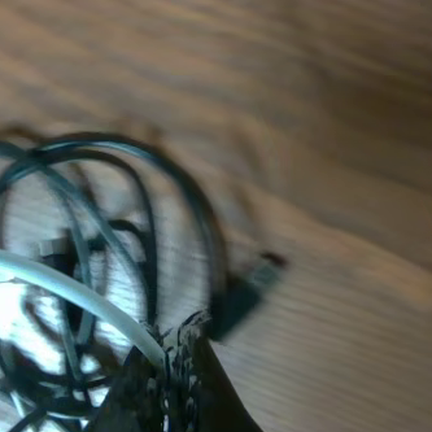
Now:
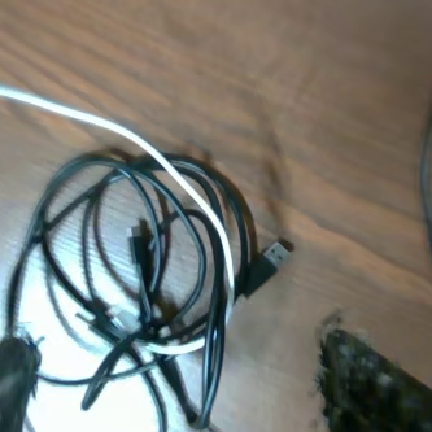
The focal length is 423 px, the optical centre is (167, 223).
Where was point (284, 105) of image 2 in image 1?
[257, 46]
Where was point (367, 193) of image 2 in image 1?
[388, 171]
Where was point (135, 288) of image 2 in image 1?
[58, 332]
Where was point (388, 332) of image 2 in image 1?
[428, 372]
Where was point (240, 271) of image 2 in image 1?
[207, 294]
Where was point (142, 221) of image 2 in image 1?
[63, 231]
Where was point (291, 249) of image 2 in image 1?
[280, 264]
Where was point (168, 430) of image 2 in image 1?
out of view
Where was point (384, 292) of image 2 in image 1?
[420, 314]
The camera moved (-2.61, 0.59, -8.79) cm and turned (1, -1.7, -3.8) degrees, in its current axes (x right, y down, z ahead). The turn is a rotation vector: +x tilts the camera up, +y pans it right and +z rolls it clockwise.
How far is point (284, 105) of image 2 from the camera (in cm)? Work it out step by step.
Same point in image 1: (257, 46)
Lens distortion: small
Corrected for the turn = (257, 46) rotated by (-1, 1.7, 3.8) degrees = (281, 60)
Shift in y = 60 - 105 = -45 px
Pixels from centre = 60 - 223 = -163 px
Depth = (focal length * move down - pixels from centre * move ahead) / shift = (423 * 0.59 - (-163) * (-8.79)) / (-45) = (249.57 - 1432.77) / (-45) = -1183.2 / (-45) = 26.3 cm
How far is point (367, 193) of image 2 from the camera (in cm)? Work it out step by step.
Same point in image 1: (388, 171)
Lens distortion: small
Corrected for the turn = (388, 171) rotated by (-1, 1.7, 3.8) degrees = (407, 193)
Shift in x = 407 - 367 = 40 px
Pixels from centre = 407 - 167 = 240 px
Depth = (focal length * move right - pixels from centre * move ahead) / shift = (423 * (-2.61) - 240 * (-8.79)) / 40 = (-1104.03 - (-2109.6)) / 40 = 1005.57 / 40 = 25.1 cm
